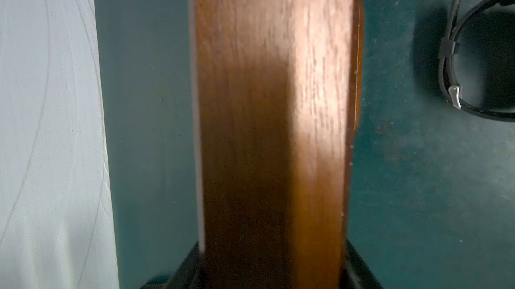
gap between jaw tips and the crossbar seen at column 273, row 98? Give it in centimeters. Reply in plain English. Straight-line range from the fingertips to the crossbar seen at column 273, row 98: 6.6 cm.
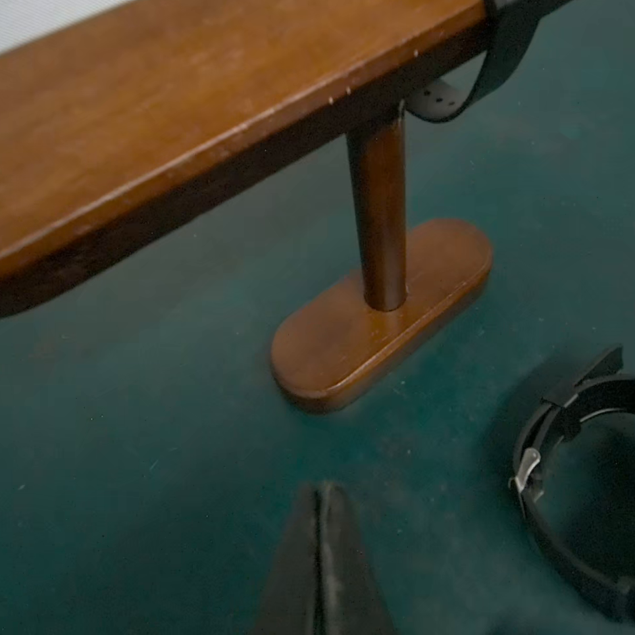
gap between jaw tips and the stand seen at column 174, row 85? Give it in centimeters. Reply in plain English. Straight-line range from the fingertips to the stand seen at column 174, row 85: 8.9 cm.
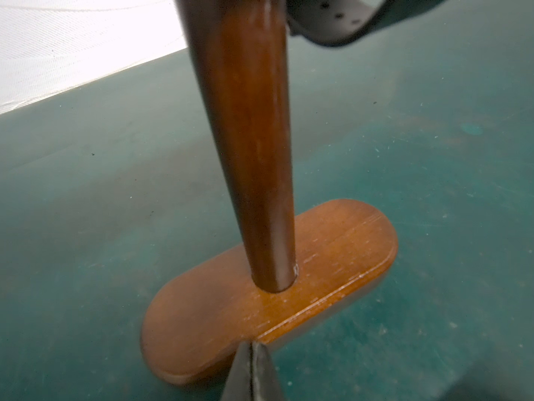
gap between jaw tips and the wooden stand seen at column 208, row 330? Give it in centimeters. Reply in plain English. Straight-line range from the fingertips to the wooden stand seen at column 208, row 330: 2.0 cm.
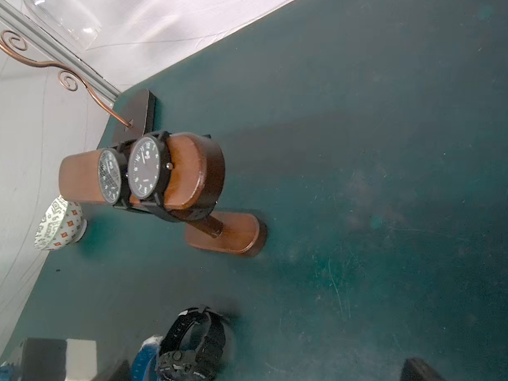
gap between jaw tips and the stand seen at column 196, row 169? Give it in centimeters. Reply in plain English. Straight-line range from the fingertips to the stand seen at column 196, row 169: 11.7 cm.
